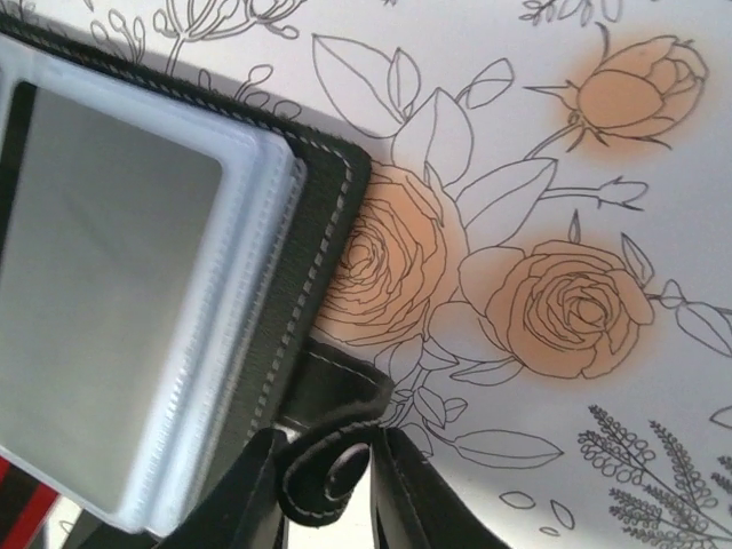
The range from the camera to pixel column 406, row 150 is 0.097 m.
Pixel column 420, row 180 sits 0.097 m from the camera.
Along the camera's viewing axis, pixel column 447, row 310 is 0.100 m out.
